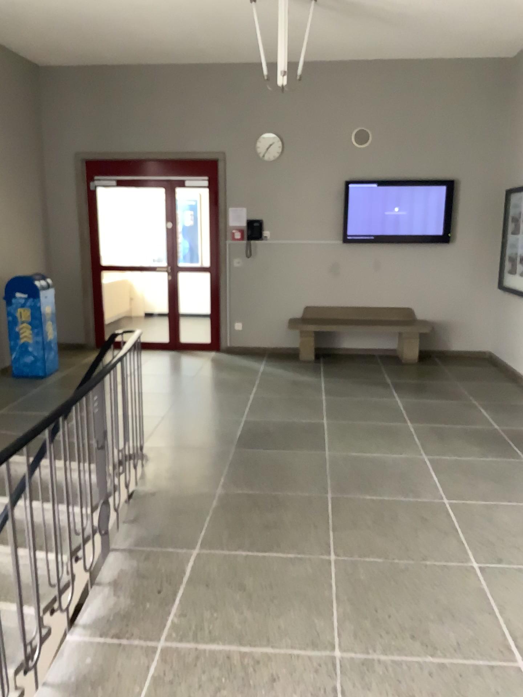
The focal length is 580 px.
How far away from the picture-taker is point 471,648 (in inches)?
89.3

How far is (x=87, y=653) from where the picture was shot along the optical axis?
7.28 feet

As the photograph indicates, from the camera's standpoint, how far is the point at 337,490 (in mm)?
3607

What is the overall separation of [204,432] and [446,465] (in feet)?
6.00

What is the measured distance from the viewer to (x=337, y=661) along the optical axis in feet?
7.20

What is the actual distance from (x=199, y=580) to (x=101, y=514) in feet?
1.91

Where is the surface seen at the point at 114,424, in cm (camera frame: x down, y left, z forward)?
(48, 84, 337)

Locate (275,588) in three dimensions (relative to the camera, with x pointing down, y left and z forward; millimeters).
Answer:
(1116, -66, 2635)

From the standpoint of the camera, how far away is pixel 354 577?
8.91ft

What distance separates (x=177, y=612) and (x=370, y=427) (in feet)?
8.39

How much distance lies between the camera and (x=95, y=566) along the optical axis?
2736mm

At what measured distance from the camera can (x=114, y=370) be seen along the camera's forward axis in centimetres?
373

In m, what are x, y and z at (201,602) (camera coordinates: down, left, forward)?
(1.13, 0.26, 2.54)

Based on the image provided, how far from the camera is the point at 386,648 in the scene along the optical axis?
2.26 meters

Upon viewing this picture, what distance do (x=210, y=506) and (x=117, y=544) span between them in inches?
24.0

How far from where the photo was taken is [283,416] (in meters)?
4.95

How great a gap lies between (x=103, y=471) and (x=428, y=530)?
173 cm
